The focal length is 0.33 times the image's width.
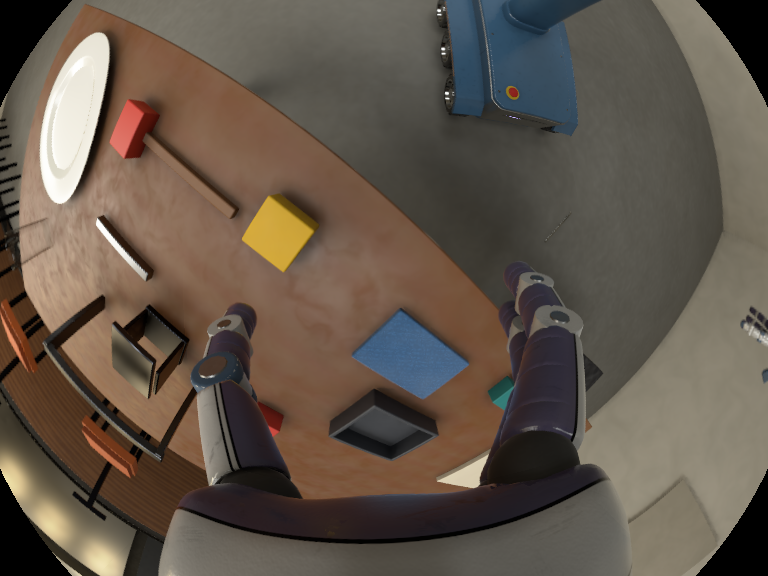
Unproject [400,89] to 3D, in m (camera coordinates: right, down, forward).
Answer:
(0.062, -0.746, 0.759)

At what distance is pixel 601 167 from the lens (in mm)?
878

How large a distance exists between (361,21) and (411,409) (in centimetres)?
125.8

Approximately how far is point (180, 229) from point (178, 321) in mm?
126

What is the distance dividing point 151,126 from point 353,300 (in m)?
0.302

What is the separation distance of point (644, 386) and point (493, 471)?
3.200m

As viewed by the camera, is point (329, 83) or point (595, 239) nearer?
point (329, 83)

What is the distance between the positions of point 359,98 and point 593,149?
3.750ft

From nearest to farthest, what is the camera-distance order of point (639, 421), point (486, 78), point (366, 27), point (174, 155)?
point (174, 155) < point (486, 78) < point (366, 27) < point (639, 421)

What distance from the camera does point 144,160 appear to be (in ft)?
0.557

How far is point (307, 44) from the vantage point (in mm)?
644

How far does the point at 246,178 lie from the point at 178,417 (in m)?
0.316

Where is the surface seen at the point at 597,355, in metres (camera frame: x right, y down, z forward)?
(1.637, 0.517, 1.433)

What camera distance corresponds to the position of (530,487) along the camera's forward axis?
25 millimetres

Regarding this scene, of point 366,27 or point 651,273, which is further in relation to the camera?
point 651,273

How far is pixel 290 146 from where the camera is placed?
189 mm

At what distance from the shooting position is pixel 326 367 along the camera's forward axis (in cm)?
29.1

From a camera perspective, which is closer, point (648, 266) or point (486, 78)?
point (486, 78)

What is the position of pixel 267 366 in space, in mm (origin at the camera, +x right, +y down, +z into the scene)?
(-146, 98, 288)

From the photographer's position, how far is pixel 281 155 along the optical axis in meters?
0.192

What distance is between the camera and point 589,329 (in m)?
1.307

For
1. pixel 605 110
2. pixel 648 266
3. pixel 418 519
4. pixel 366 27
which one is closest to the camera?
pixel 418 519

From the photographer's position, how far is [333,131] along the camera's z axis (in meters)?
0.820
